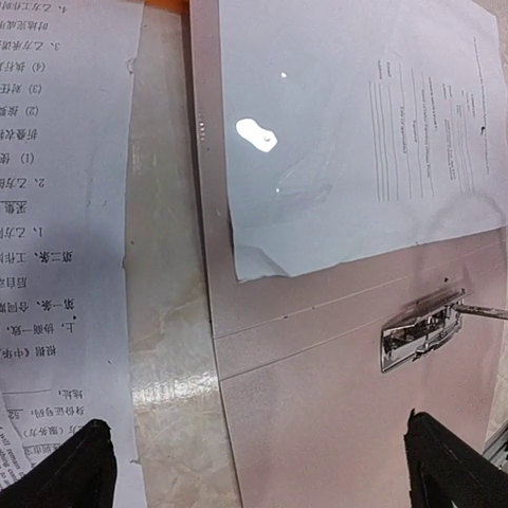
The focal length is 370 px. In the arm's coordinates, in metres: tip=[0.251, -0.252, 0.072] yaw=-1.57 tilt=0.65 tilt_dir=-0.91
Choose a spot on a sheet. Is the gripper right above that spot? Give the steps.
Sheet: pixel (366, 148)
Where the gripper would land: (176, 367)
Gap right in the picture: about 0.108 m
Gap up in the picture: about 0.099 m
Picture right, in the arm's axes = (cos(yaw), sin(yaw)) = (cos(-1.57), sin(-1.57)) = (0.001, -1.000)
Picture up, in the arm's axes = (-sin(yaw), cos(yaw)) = (1.000, 0.001)
Move = gap right * picture right + gap up * picture up = 0.108 * (0.001, -1.000) + 0.099 * (1.000, 0.001) = (0.099, -0.108) m
Goal = tip + move = (0.251, -0.252) + (0.099, -0.108) = (0.350, -0.360) m
Length of the move = sqrt(0.099^2 + (-0.108)^2) = 0.147 m
Lined up (within 0.02 m)? 0.147 >= 0.02, so no
